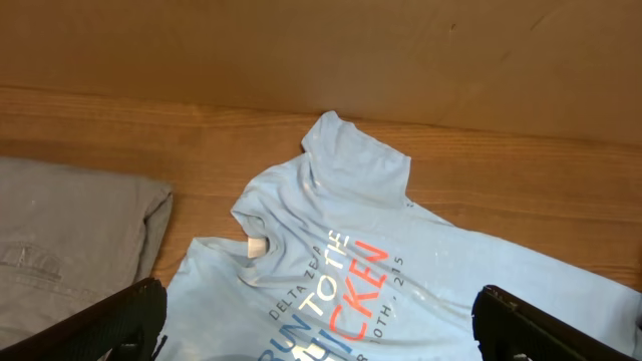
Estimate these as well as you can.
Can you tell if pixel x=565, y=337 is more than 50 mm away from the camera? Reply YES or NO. YES
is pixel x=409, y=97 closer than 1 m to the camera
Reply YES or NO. YES
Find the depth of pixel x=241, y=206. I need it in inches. Close to 20 in.
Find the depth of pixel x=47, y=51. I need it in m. Roughly 0.44 m from the viewpoint.
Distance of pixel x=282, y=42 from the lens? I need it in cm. About 42 cm.
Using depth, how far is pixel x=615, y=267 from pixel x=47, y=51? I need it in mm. About 982 mm.
